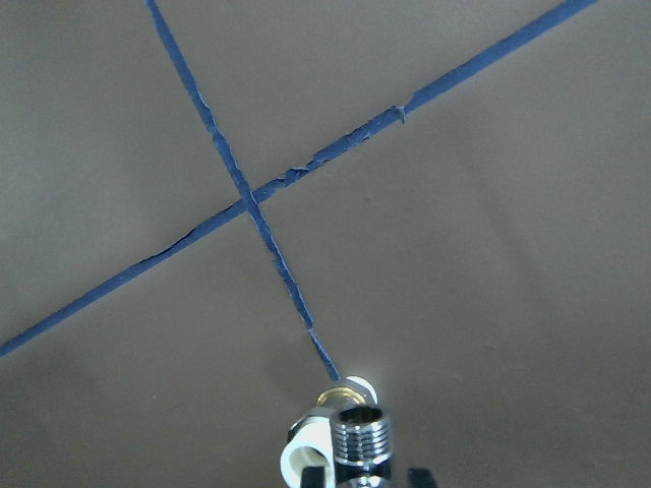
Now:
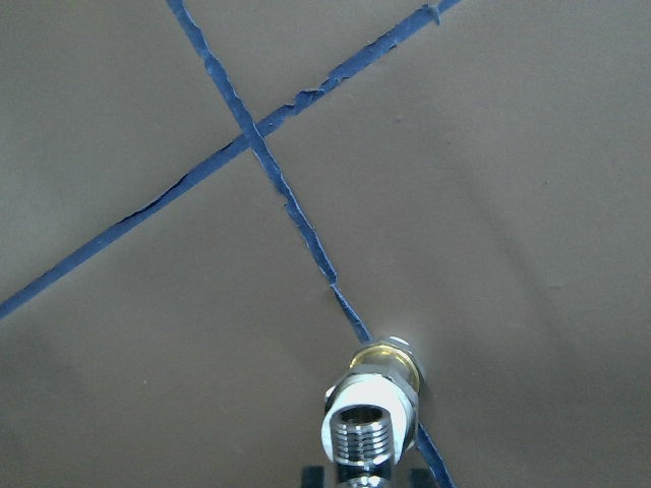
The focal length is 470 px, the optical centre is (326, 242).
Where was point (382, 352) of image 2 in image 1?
[343, 393]
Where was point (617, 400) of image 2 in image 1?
[536, 444]
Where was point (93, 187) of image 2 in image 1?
[117, 232]
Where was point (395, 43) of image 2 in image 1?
[367, 135]
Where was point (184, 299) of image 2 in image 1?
[188, 331]
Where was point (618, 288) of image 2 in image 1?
[540, 352]
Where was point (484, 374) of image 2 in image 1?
[429, 414]
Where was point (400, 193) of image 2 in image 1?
[367, 259]
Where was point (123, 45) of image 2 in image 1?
[146, 116]
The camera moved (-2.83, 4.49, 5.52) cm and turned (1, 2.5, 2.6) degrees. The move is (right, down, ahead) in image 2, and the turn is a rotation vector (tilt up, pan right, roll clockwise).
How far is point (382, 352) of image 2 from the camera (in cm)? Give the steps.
Match in image 1: (343, 393)
Lens distortion: small
With the camera's turn undone = (343, 393) rotated by (-1, -2.5, -2.6) degrees = (330, 401)
Parallax in x = 330 - 382 = -52 px
Pixels from centre = 330 - 326 = 4 px
Depth = (focal length * move right - pixels from centre * move ahead) / parallax = (470 * (-2.83) - 4 * 5.52) / (-52) = (-1330.1 - 22.08) / (-52) = -1352.18 / (-52) = 26.0 cm
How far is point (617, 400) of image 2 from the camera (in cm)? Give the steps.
Match in image 1: (536, 444)
Lens distortion: small
With the camera's turn undone = (536, 444) rotated by (-1, -2.5, -2.6) degrees = (522, 441)
Parallax in x = 522 - 617 = -95 px
Pixels from centre = 522 - 326 = 196 px
Depth = (focal length * move right - pixels from centre * move ahead) / parallax = (470 * (-2.83) - 196 * 5.52) / (-95) = (-1330.1 - 1081.92) / (-95) = -2412.02 / (-95) = 25.4 cm
